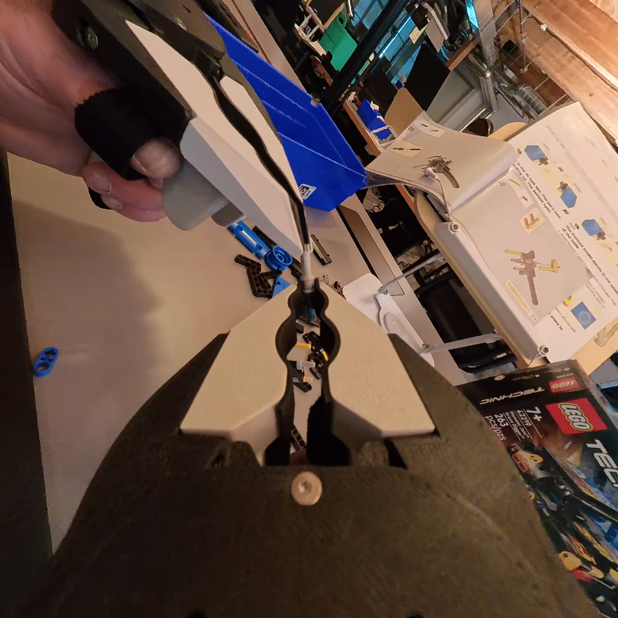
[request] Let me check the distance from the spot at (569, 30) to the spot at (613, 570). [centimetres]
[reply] 691.9 centimetres
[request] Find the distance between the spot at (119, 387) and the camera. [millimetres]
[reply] 174 millimetres
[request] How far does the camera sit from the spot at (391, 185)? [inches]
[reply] 72.0 inches
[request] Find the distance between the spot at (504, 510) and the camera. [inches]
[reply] 2.0 inches
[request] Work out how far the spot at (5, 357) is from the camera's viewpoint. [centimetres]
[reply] 13.6 centimetres
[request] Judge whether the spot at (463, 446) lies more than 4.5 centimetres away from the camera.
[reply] Yep
